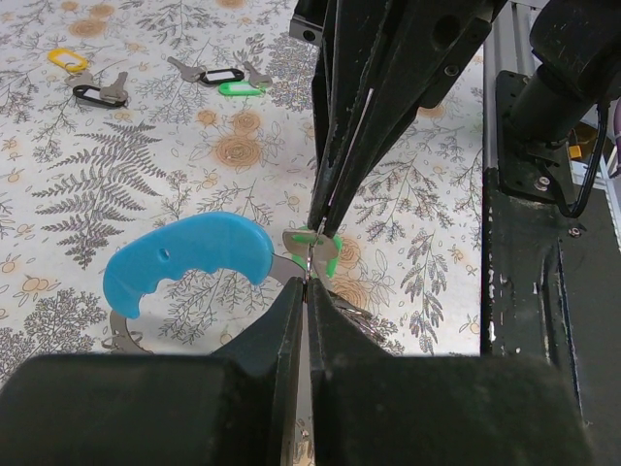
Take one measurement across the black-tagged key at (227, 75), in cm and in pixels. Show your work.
Real span ~ 4.7 cm
Endpoints: (201, 79), (243, 73)
Span in the image = sqrt((243 - 201)**2 + (79 - 73)**2) = 42 px
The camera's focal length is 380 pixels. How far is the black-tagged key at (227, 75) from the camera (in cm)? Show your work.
Depth = focal length * real span / span in the image = 380 * 4.7 / 42 = 42.5 cm
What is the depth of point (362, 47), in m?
0.120
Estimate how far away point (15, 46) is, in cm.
40.2
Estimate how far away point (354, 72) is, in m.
0.124
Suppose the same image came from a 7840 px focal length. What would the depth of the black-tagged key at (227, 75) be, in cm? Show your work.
Depth = focal length * real span / span in the image = 7840 * 4.7 / 42 = 877.3 cm
